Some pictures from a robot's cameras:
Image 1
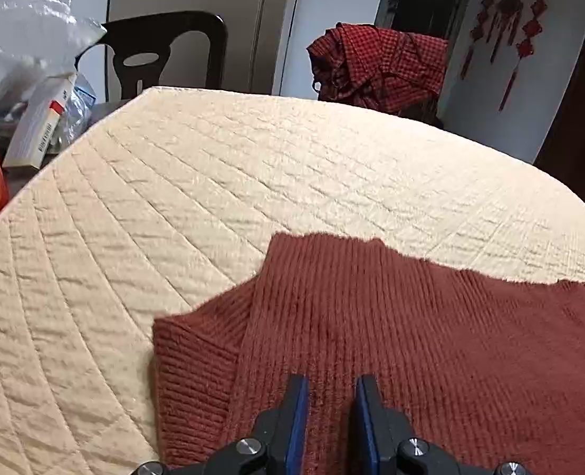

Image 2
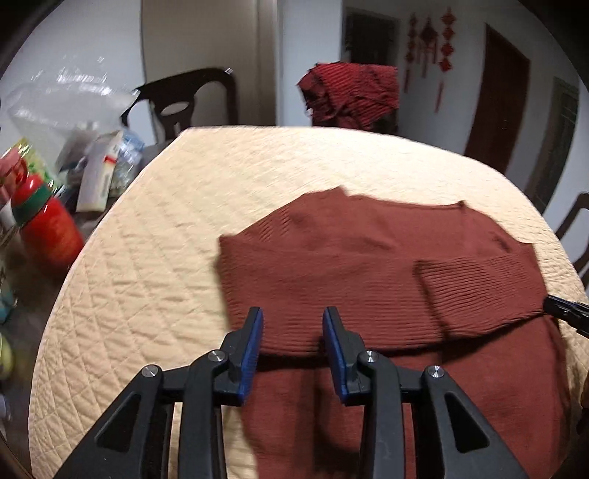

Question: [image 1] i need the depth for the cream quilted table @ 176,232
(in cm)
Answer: 22.5 cm.

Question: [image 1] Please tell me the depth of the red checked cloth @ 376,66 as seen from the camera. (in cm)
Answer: 99.4 cm.

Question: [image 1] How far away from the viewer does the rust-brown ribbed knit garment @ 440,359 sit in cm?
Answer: 14.2 cm.

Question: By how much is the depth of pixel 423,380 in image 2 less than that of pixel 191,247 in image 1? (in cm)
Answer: 15.2 cm.

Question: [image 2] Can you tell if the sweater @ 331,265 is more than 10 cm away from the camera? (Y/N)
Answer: Y.

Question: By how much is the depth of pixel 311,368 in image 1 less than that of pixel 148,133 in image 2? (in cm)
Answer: 48.3 cm.

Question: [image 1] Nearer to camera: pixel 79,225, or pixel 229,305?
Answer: Pixel 229,305.

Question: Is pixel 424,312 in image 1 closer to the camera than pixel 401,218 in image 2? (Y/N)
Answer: Y.

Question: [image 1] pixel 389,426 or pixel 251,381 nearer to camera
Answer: Pixel 389,426.

